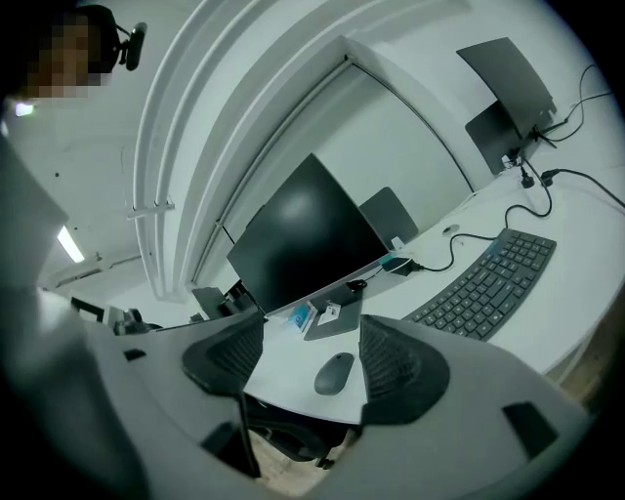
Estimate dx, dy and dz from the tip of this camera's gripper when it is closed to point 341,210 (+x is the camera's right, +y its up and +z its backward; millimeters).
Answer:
(74, 136, -229)

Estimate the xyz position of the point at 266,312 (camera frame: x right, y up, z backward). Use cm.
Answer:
(-19.3, -28.1, -57.2)

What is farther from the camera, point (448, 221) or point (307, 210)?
point (448, 221)

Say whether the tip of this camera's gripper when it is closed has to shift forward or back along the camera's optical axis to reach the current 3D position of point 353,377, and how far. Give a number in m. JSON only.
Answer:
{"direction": "forward", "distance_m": 0.118}

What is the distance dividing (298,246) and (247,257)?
0.231m

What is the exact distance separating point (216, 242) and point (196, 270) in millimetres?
961

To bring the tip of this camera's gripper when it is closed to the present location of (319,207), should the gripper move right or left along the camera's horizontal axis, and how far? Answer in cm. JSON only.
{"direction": "right", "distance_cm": 2.5}

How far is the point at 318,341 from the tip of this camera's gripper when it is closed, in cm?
38.4

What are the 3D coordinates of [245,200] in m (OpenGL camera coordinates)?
(-0.561, 0.381, -1.152)

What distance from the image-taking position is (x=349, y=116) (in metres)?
0.672

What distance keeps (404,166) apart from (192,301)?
339.7cm

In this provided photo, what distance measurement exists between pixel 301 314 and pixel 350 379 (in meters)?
0.360

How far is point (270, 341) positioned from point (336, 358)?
46.9 cm

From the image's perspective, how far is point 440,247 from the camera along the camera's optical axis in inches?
14.52

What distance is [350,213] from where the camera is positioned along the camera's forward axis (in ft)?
1.080

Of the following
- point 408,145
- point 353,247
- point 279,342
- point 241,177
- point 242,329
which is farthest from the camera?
point 241,177

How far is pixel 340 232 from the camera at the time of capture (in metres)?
0.351

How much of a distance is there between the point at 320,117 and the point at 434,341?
1066 mm

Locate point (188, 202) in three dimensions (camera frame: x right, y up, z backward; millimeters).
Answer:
(-1125, 396, -1089)

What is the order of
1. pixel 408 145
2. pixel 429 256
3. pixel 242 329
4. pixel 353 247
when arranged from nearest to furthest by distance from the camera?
1. pixel 242 329
2. pixel 353 247
3. pixel 429 256
4. pixel 408 145

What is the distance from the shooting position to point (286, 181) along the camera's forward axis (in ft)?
1.220

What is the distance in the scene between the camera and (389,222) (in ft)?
1.814

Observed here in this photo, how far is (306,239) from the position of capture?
39.5 cm

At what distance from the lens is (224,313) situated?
2.525 ft

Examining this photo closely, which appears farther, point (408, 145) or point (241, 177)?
point (241, 177)

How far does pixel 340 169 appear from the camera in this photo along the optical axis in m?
0.802

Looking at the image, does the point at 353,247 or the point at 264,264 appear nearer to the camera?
the point at 353,247
